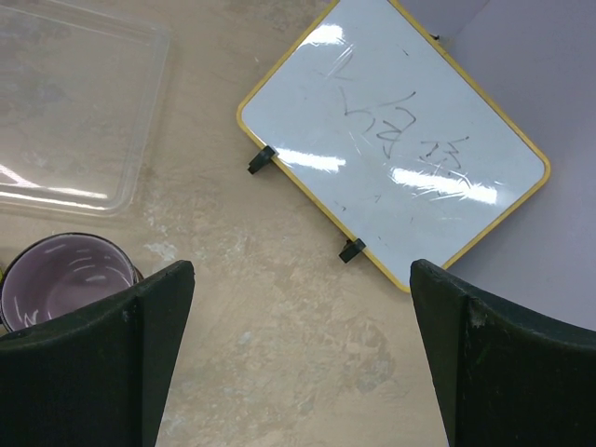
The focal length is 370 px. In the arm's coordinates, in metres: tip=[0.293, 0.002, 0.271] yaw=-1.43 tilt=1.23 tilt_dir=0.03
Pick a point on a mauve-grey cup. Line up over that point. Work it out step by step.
Mauve-grey cup: at (67, 272)
Going straight down, the gripper lands at: (234, 318)
Offset right in the picture ≈ -0.154 m
Offset up in the picture ≈ 0.034 m
Picture right, in the arm's axes = (cos(yaw), sin(yaw)) = (cos(-1.43), sin(-1.43)) = (0.140, -0.990)
Picture up, in the arm's axes = (-sin(yaw), cos(yaw)) = (0.990, 0.140)
Move = offset right × picture right + offset up × picture up = -0.154 × (0.140, -0.990) + 0.034 × (0.990, 0.140) = (0.012, 0.157) m
Target = tip + move = (0.293, 0.002) + (0.012, 0.157) = (0.305, 0.159) m
Distance to move = √(0.012² + 0.157²) = 0.157 m
Lined up to begin with (within 0.02 m)? 0.157 ≥ 0.02, so no
